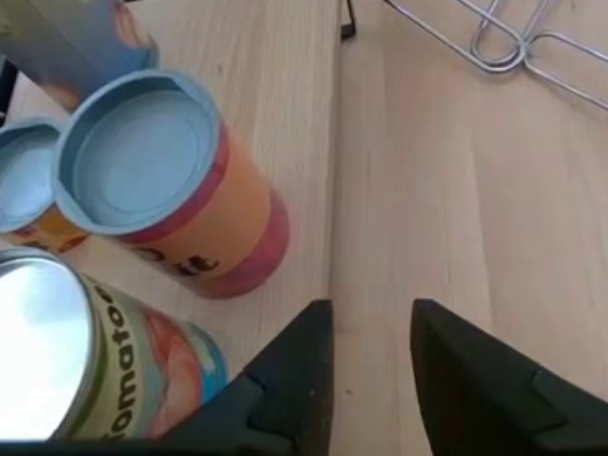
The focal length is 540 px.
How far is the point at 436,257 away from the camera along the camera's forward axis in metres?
0.274

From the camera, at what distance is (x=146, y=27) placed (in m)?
0.335

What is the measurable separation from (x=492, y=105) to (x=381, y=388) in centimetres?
16.8

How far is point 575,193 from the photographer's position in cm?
26.7

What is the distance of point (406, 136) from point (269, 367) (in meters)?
0.252

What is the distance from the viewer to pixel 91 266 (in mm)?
274

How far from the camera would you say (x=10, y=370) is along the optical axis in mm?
151

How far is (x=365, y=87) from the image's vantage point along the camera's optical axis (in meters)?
0.328

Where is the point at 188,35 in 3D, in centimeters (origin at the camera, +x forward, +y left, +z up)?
(32.2, 6.8, 11.3)

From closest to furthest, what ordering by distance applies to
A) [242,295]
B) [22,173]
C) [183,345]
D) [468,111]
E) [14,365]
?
[14,365]
[183,345]
[242,295]
[22,173]
[468,111]

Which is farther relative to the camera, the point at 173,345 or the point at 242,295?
the point at 242,295

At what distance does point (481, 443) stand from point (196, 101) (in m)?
0.152

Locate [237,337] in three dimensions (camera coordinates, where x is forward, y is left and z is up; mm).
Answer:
(238, 29, -48)

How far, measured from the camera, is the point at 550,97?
29.2cm

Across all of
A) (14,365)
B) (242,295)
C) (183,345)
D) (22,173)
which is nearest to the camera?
(14,365)

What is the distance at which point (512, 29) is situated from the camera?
312 mm

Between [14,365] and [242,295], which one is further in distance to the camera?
[242,295]

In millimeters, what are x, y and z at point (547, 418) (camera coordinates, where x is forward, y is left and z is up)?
(59, -28, -22)

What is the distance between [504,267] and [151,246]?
171 mm

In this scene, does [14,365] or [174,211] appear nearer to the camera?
[14,365]

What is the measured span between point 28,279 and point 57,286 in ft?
0.036

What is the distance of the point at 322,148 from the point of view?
0.267 meters

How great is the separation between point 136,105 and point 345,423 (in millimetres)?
169
